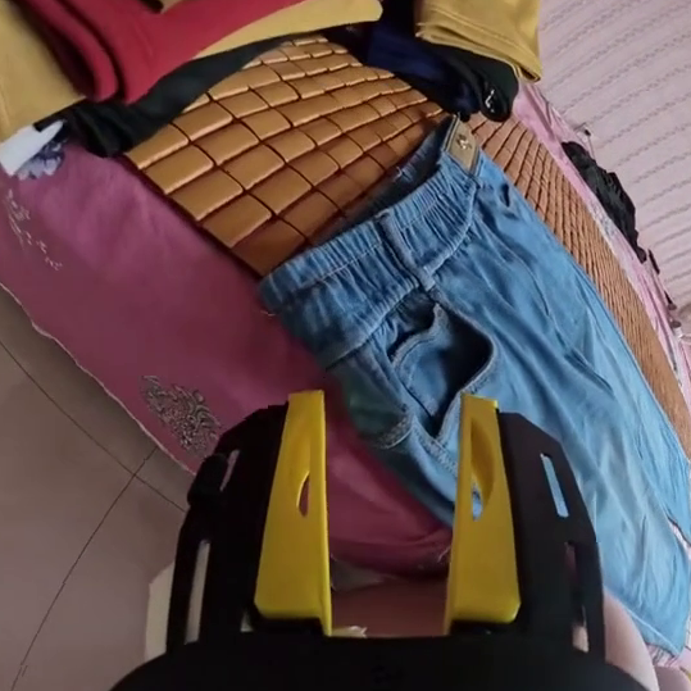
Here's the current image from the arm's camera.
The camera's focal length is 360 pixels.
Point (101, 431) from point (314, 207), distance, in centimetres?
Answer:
57.5 cm
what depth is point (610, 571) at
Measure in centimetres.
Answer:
26.9 cm
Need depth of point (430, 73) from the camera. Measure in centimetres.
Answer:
38.6 cm
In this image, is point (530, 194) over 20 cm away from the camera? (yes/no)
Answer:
Yes
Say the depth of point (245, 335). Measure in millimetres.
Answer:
197 mm
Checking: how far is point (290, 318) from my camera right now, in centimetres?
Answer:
17.6 cm
